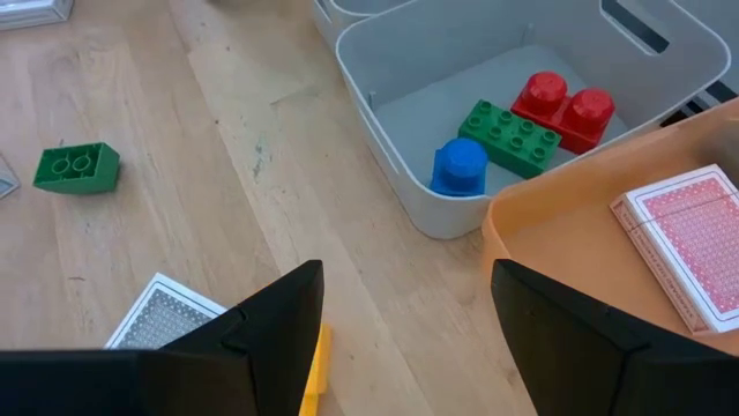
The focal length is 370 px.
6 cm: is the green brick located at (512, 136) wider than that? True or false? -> false
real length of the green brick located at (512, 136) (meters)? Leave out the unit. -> 0.064
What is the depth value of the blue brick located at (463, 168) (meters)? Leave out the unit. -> 0.208
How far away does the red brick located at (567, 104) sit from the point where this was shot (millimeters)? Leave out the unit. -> 261
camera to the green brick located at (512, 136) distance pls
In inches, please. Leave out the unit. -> 10.1
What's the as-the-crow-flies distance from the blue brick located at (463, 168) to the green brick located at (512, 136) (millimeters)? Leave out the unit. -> 73
